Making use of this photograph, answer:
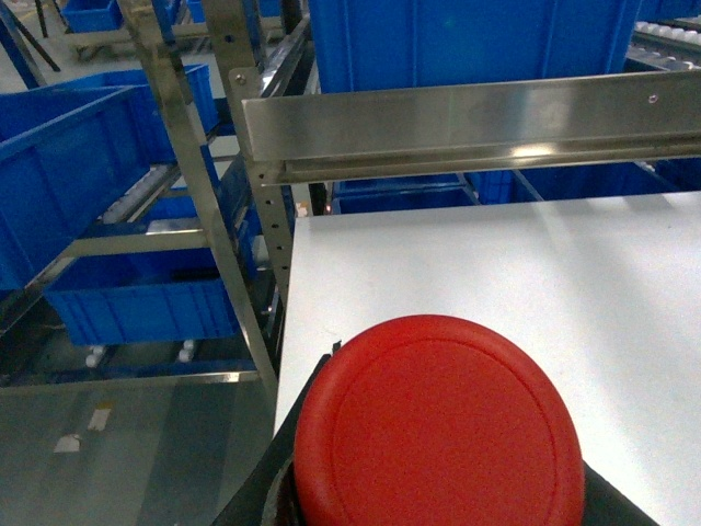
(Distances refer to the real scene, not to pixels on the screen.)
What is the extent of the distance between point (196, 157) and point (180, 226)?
0.148 m

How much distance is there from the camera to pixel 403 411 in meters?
0.064

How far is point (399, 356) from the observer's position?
0.219 feet

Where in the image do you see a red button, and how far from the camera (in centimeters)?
[438,421], 6.3 centimeters

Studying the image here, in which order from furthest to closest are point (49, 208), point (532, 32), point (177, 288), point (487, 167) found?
point (177, 288), point (49, 208), point (487, 167), point (532, 32)

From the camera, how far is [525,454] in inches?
2.40

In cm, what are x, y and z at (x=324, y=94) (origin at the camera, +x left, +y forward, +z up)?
(3.4, 46.5, 18.8)

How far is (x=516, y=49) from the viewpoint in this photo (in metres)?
0.450

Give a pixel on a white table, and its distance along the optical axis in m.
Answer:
[526, 262], 0.525 m

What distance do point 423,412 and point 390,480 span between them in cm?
1.0

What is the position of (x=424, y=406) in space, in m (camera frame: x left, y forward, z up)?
(-0.010, 0.064, -0.020)

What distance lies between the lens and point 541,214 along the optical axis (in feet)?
1.926

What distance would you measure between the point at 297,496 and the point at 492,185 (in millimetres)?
1236

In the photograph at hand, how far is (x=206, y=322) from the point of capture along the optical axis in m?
1.043

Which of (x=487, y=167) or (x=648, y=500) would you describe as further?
(x=487, y=167)

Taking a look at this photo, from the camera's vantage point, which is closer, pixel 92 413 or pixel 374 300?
pixel 374 300

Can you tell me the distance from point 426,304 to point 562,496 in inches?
17.07

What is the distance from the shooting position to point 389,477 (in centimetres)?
6.0

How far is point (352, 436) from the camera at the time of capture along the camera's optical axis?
0.063m
